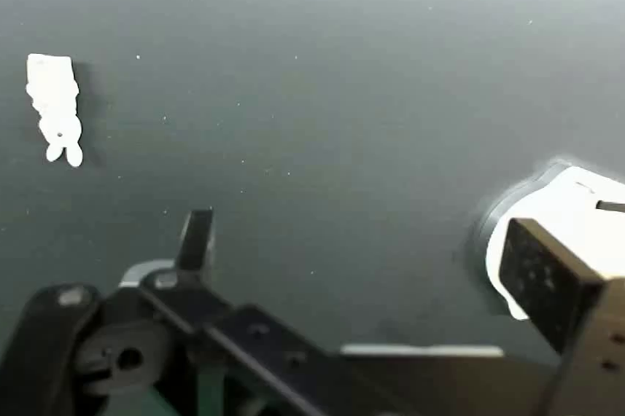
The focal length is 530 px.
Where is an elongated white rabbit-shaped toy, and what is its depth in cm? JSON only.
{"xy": [55, 105], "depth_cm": 45.4}
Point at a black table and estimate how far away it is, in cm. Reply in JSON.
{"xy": [302, 89], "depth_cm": 51.4}
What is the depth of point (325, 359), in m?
0.086
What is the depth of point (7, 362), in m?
0.090
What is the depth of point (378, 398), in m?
0.074
